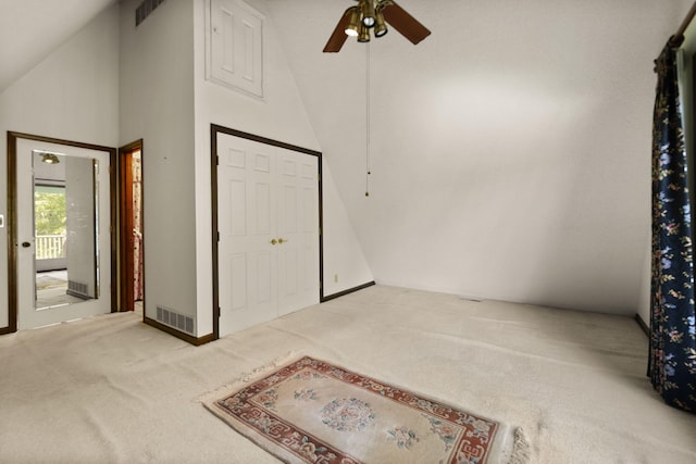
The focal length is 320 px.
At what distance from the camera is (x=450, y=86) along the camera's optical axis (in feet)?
10.4

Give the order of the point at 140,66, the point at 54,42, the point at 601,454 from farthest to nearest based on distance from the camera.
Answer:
1. the point at 140,66
2. the point at 54,42
3. the point at 601,454

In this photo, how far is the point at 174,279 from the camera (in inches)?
129

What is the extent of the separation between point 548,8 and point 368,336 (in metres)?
3.20

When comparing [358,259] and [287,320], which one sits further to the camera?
[358,259]

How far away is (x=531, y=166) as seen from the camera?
3439 millimetres

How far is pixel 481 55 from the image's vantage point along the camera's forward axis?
113 inches

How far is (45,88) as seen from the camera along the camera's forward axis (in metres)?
3.51

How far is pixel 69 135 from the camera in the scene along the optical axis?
12.1 ft

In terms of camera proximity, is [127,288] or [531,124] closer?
[531,124]

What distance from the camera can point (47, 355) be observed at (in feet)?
9.11

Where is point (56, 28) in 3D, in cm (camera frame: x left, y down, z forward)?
(238, -166, 263)

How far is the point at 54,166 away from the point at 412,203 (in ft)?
14.1

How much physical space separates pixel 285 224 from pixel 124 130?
2292 mm

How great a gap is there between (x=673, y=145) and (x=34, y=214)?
18.6 feet

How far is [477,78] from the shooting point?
9.87 feet

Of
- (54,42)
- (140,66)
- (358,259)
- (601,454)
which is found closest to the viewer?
(601,454)

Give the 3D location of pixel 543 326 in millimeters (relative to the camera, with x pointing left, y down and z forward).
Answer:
(-2210, 1071, 3645)

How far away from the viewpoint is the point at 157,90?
11.2ft

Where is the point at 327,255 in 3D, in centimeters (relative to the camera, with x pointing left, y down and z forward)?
(30, 35, 472)

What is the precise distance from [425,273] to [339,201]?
1.79 m

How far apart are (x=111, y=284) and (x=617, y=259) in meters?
6.10

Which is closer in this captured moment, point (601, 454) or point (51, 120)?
point (601, 454)
